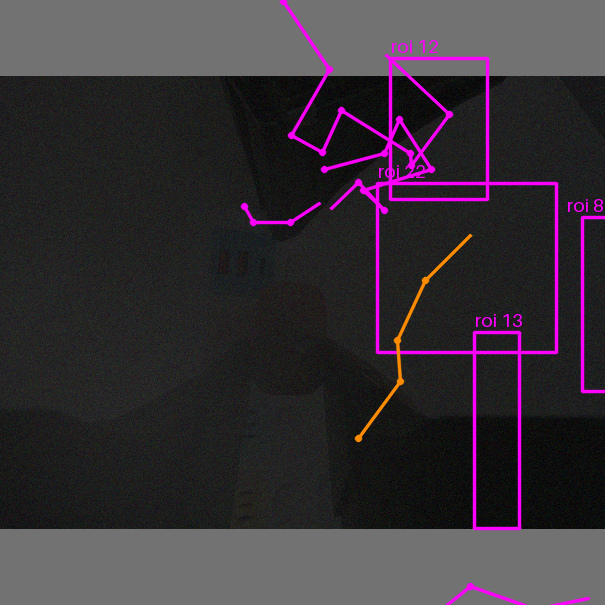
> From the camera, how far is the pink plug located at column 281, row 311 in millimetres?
Approximately 138 mm
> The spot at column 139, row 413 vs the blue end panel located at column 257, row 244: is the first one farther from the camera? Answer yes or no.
No
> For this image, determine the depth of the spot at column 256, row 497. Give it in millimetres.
Approximately 190 mm
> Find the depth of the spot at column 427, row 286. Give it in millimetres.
Approximately 272 mm
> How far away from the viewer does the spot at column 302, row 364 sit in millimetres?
Approximately 138 mm
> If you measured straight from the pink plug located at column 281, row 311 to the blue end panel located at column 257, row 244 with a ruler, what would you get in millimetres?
Approximately 67 mm
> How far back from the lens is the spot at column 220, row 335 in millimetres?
Approximately 186 mm
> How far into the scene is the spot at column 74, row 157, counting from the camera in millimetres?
Approximately 192 mm
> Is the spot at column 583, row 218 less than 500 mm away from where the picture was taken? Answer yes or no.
Yes
